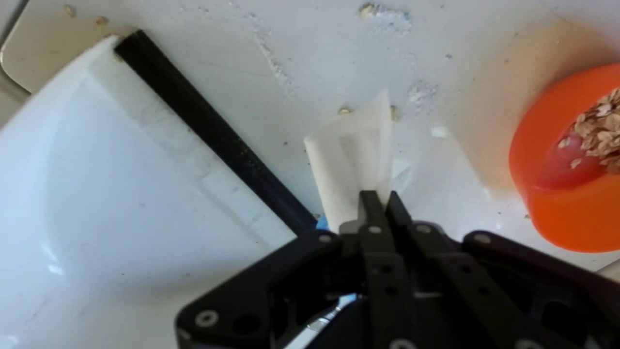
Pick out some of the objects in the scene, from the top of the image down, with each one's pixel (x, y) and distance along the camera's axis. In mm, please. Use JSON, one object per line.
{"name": "black stick", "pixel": [137, 50], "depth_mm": 197}
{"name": "orange bowl", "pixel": [570, 198], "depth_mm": 244}
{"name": "white bowl", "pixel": [116, 216], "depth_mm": 256}

